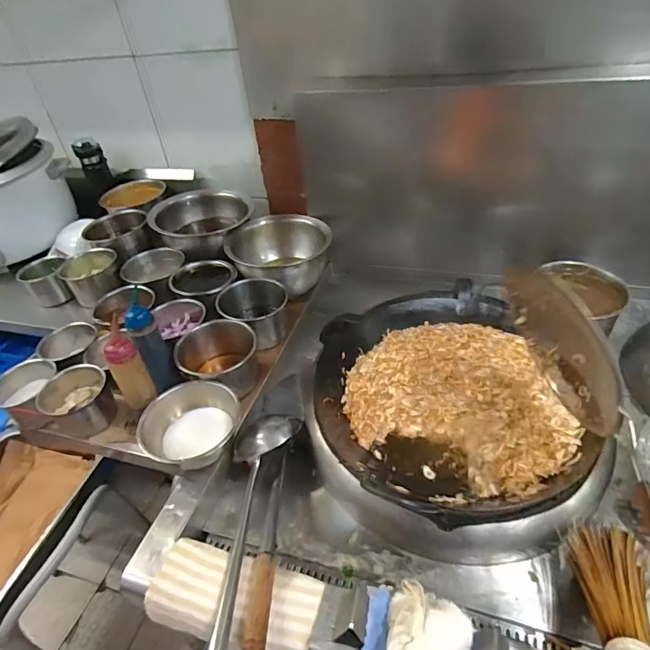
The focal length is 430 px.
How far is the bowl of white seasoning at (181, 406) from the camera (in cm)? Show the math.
Edges: (137, 424), (237, 423)
True span ≈ 18.1 cm
Span in the image = √((237 - 137)² + (424 - 423)²) = 100 px
Distance = focal length · true span / span in the image = 430 · 18.1 / 100 = 77.8 cm
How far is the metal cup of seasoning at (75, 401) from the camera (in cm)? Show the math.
Edges: (35, 401), (116, 401)
True span ≈ 15.9 cm
Span in the image = 116 - 35 = 81 px
Distance = focal length · true span / span in the image = 430 · 15.9 / 81 = 84.4 cm
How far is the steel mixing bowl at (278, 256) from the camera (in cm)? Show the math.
Edges: (224, 242), (331, 242)
True span ≈ 28.1 cm
Span in the image = 331 - 224 = 107 px
Distance = focal length · true span / span in the image = 430 · 28.1 / 107 = 112.9 cm
